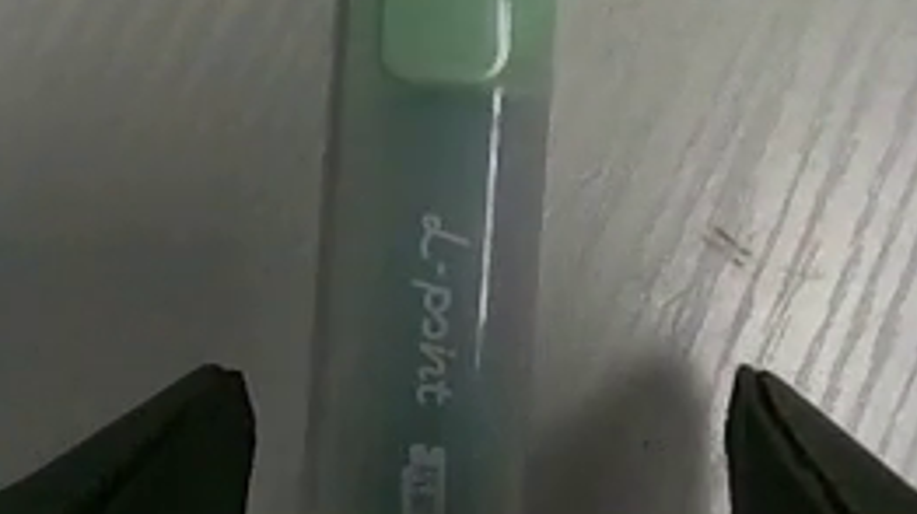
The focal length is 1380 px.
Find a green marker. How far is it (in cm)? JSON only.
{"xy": [449, 267], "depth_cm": 15.5}
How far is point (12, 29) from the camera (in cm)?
16.3
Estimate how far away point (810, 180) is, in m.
0.167
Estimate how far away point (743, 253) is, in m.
0.166
